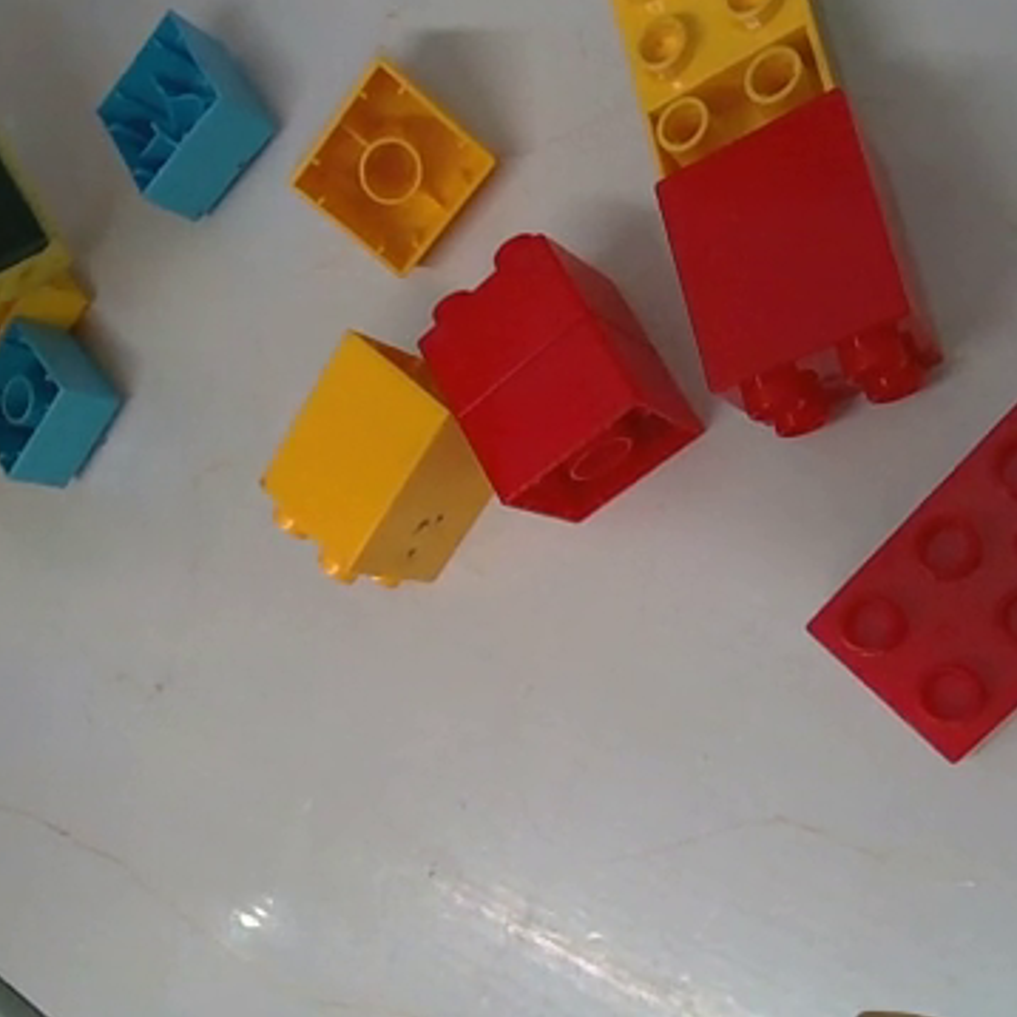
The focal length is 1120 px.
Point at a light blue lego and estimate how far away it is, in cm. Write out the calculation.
Position in the image: (186, 117)
Edges: (134, 179), (232, 60)
Size in pixels = sqrt((232 - 134)**2 + (179 - 60)**2) = 154 px
Physical size ~ 3.7 cm
Distance = focal length * physical size / size in pixels = 1120 * 3.7 / 154 = 26.9 cm
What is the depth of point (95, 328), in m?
0.31
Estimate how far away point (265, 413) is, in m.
0.28
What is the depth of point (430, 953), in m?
0.25
